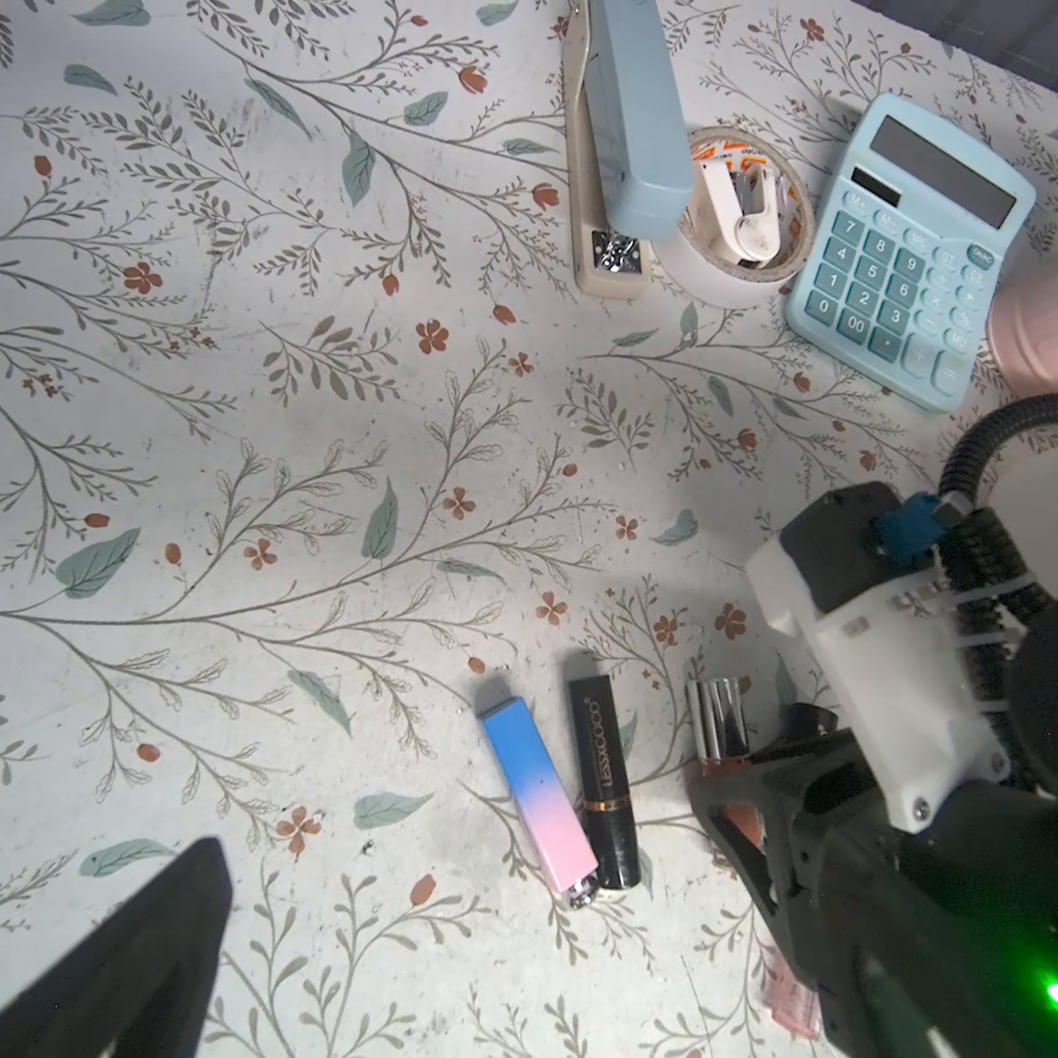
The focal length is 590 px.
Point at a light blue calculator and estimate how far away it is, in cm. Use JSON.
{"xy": [927, 204], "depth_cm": 35.3}
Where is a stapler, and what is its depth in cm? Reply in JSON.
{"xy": [627, 141], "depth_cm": 26.1}
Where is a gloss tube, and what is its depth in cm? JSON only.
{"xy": [539, 795], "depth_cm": 23.4}
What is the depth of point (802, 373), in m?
0.34
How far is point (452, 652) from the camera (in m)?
0.26
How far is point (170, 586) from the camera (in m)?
0.24
